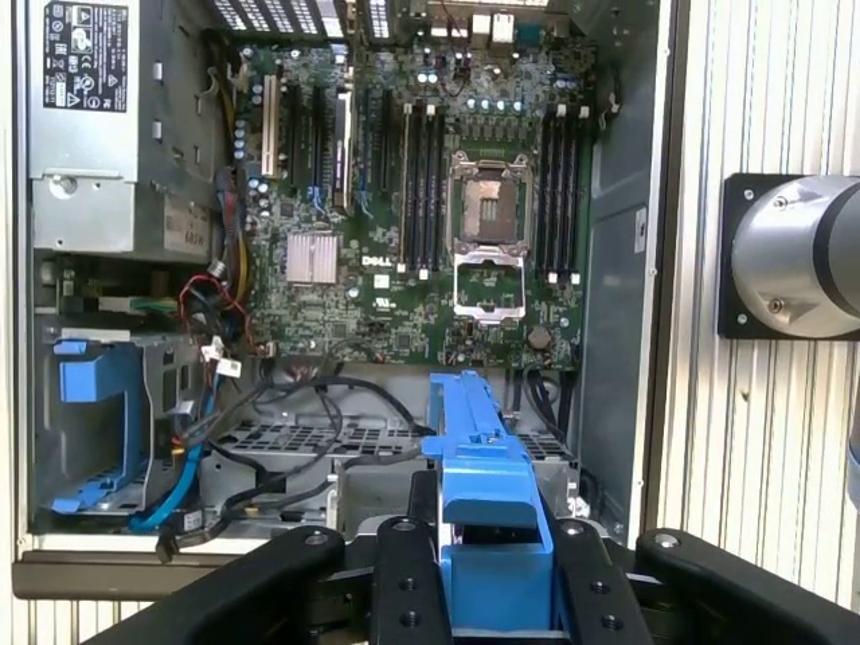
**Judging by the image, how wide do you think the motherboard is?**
312 mm

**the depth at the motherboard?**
483 mm

